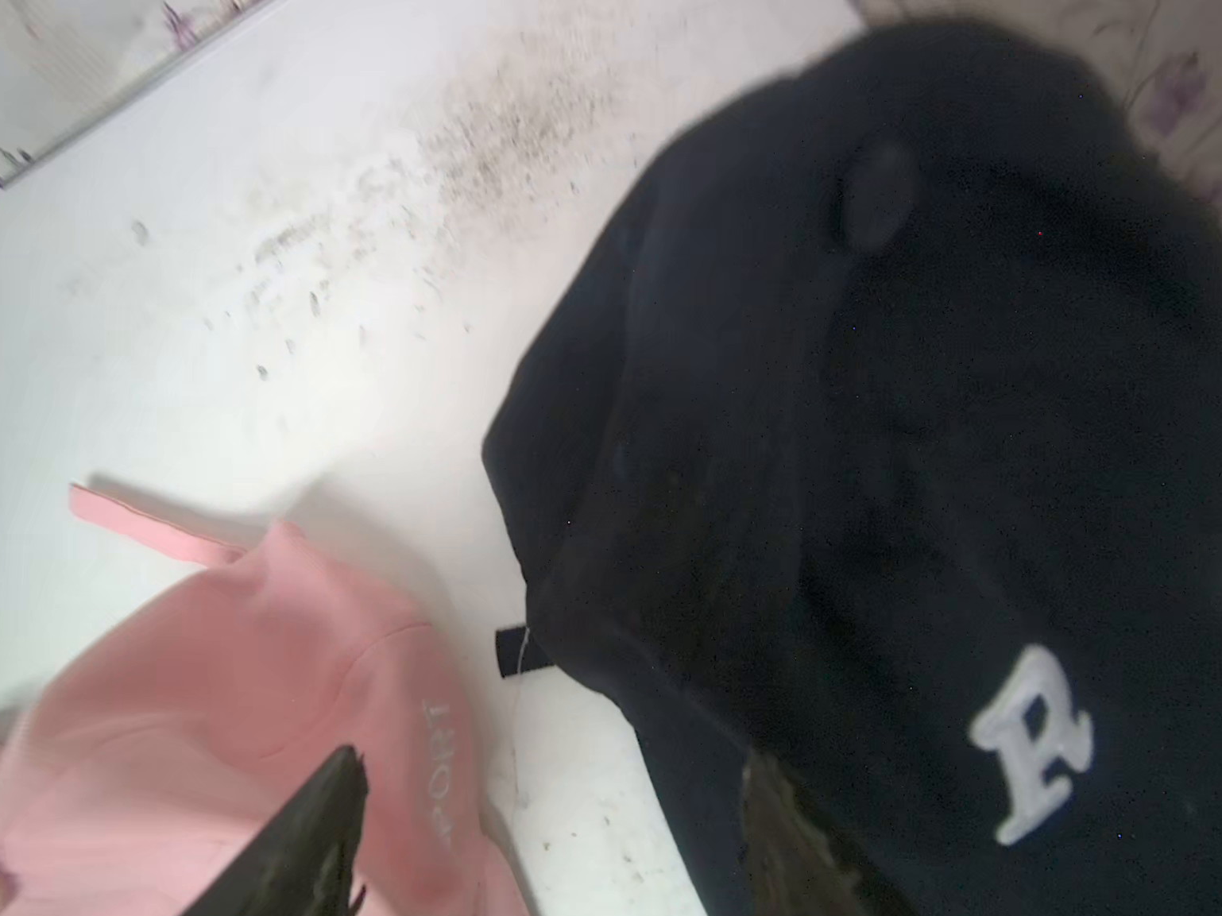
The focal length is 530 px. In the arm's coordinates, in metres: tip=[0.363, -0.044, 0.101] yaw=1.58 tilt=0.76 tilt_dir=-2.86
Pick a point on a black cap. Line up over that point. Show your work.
Black cap: at (937, 216)
Where the gripper would land: (613, 707)
Error right in the image ≈ 0.071 m
Error up in the image ≈ 0.087 m
Image right, in the arm's axes = (cos(yaw), sin(yaw)) = (cos(1.58), sin(1.58)) = (-0.009, 1.000)
Image up, in the arm's axes = (-sin(yaw), cos(yaw)) = (-1.000, -0.009)
Move = error right · image right + error up · image up = 0.071 · (-0.009, 1.000) + 0.087 · (-1.000, -0.009) = (-0.088, 0.070) m
Goal = tip + move = (0.363, -0.044) + (-0.088, 0.070) = (0.275, 0.026) m
Distance to move = √((-0.088)² + 0.070²) = 0.112 m
Lined up before moving (within 0.02 m)? 0.112 ≥ 0.02, so no
